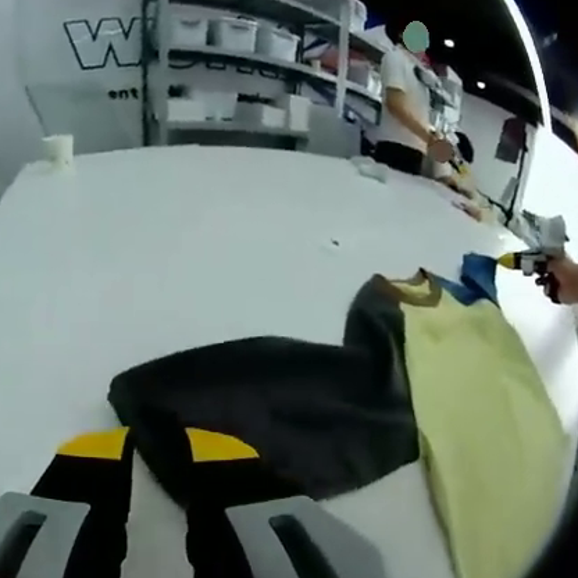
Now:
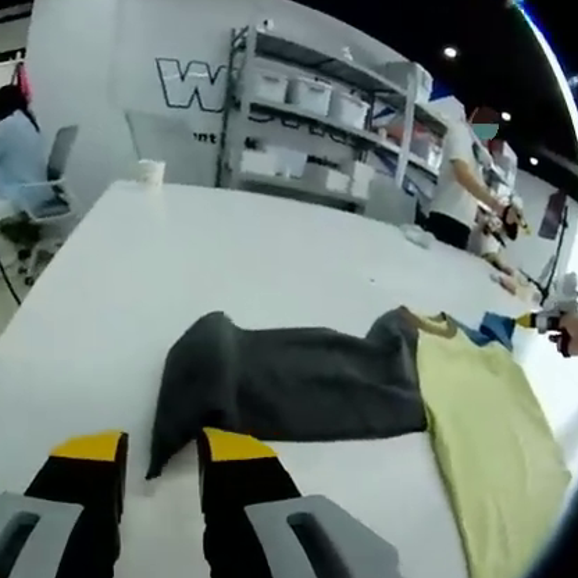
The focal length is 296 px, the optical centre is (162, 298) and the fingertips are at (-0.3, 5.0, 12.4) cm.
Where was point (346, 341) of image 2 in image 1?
[322, 359]
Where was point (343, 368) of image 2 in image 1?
[326, 400]
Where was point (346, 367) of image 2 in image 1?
[329, 397]
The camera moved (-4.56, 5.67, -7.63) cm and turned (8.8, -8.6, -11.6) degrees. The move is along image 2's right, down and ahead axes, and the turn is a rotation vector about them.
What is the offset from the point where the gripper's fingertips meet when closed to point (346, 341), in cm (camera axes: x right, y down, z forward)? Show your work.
In image 1: (322, 359)
Lens distortion: large, but it has little effect on this depth
Corrected for the turn = (322, 359) rotated by (-8.8, 8.6, 11.6) degrees = (373, 459)
Parallax in y = 459 - 341 = 118 px
Pixels from centre = 459 - 298 = 161 px
Depth = (focal length · move down - pixels from centre · move ahead) / parallax = (296 · 5.67 - 161 · (-7.63)) / 118 = (1678.32 - (-1228.43)) / 118 = 2906.75 / 118 = 24.6 cm
Right of the camera ≈ 17.9 cm
Down from the camera ≈ 4.2 cm
Offset = (right, down, depth) - fingertips = (17.9, 4.2, 24.6) - (-0.3, 5.0, 12.4) = (18.2, -0.8, 12.2) cm
Between the fingers? no
